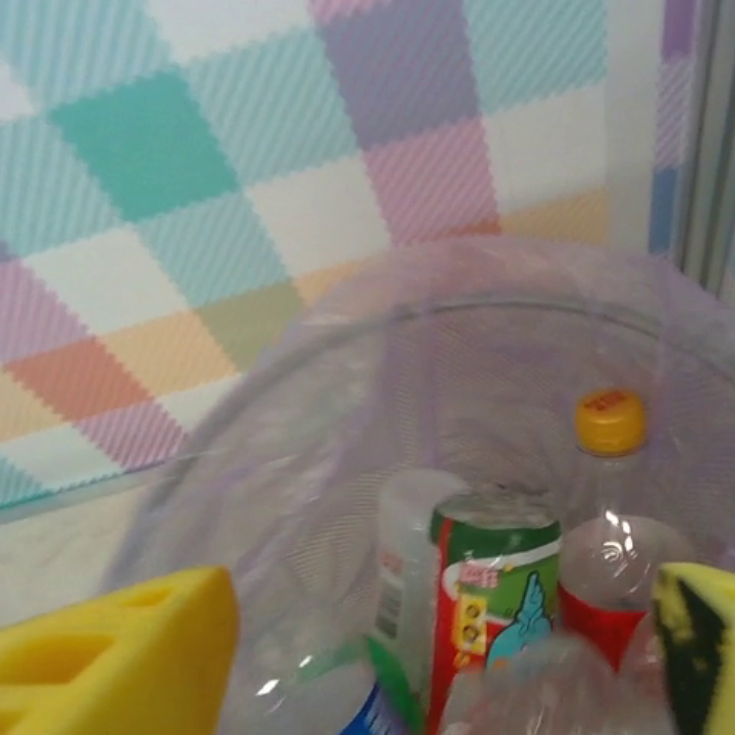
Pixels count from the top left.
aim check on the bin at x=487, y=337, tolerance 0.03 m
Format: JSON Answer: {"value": false}
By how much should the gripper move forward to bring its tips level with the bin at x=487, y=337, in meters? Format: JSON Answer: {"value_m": 0.190}
